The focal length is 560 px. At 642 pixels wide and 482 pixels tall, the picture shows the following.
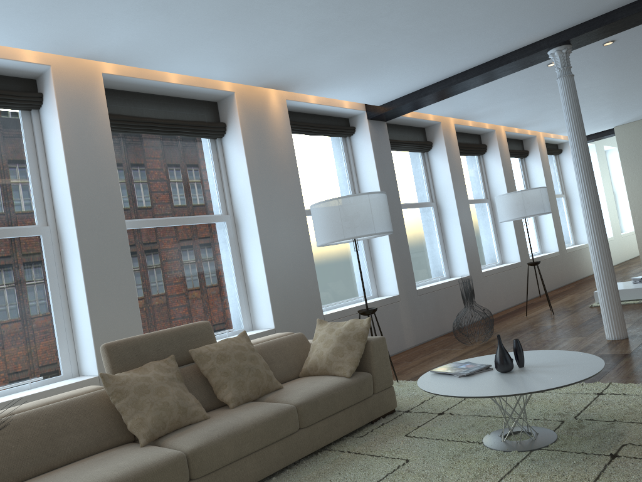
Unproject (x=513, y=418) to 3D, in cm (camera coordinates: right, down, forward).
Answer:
(111, 103, 322)

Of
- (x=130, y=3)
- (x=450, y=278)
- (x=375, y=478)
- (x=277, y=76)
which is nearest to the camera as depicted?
(x=375, y=478)

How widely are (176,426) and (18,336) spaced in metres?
1.62

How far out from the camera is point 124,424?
10.4ft

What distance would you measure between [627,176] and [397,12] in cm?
924

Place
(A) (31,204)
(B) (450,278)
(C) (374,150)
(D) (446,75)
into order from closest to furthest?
(A) (31,204)
(D) (446,75)
(C) (374,150)
(B) (450,278)

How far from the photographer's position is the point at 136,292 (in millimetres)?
4713

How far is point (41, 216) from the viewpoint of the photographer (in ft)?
14.0

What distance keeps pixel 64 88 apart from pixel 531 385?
3.80 m

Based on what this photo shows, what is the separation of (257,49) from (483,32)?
80.8 inches

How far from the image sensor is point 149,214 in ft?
16.3

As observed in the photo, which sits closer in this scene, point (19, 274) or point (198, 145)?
point (19, 274)

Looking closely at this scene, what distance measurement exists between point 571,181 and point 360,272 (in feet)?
30.7

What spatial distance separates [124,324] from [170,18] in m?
2.24

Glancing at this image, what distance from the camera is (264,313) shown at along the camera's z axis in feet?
17.7

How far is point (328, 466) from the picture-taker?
3234mm

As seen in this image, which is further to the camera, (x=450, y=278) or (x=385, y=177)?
(x=450, y=278)

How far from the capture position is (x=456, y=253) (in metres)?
8.32

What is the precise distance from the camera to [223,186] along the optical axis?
5.59 metres

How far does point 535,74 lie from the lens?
665 cm

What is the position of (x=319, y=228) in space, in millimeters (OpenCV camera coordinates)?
(-14, -106, 4815)

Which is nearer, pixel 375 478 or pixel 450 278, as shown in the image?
pixel 375 478

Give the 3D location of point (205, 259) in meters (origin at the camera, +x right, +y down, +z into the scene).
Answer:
(-1.10, 0.18, 5.27)
